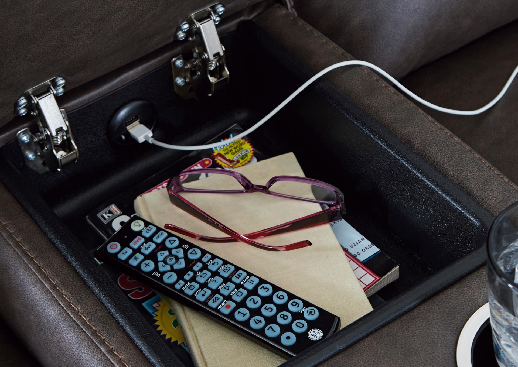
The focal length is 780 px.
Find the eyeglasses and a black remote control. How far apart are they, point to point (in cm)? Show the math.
Eyeglasses: pixel (247, 187), depth ≈ 63.6 cm
Black remote control: pixel (217, 288), depth ≈ 56.6 cm
Offset in the image plane ≈ 7.6 cm
Depth offset = 63.6 - 56.6 = 7.0 cm
Straight-line distance = √(offset in the image plane² + depth offset²) = √(7.6² + 7.0²) = 10.3 cm
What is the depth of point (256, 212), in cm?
63.3
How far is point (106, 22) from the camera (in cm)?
57.3
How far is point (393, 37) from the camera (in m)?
0.74
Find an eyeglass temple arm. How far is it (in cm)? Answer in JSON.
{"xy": [270, 230], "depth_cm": 61.4}
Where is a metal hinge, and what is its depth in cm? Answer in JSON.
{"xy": [48, 127], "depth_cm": 60.0}
